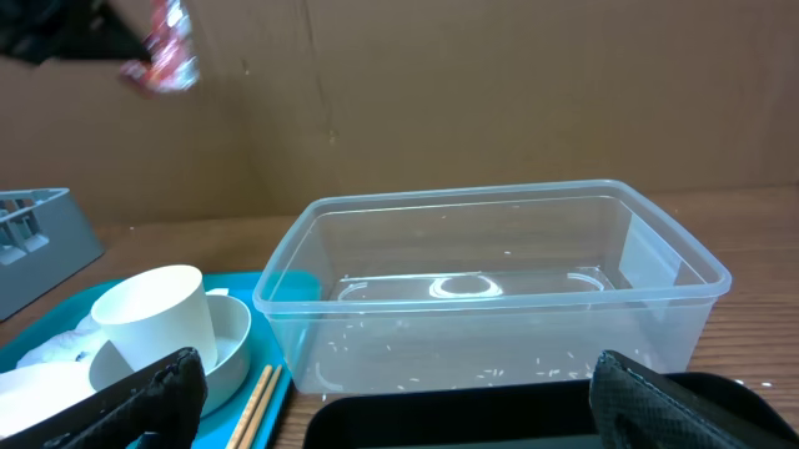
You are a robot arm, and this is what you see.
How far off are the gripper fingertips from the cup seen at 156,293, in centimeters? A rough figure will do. Roughly 31 cm.
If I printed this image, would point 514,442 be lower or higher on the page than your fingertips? Lower.
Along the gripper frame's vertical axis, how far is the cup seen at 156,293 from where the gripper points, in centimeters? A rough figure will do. 12 cm down.
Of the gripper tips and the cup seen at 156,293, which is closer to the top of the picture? The cup seen at 156,293.
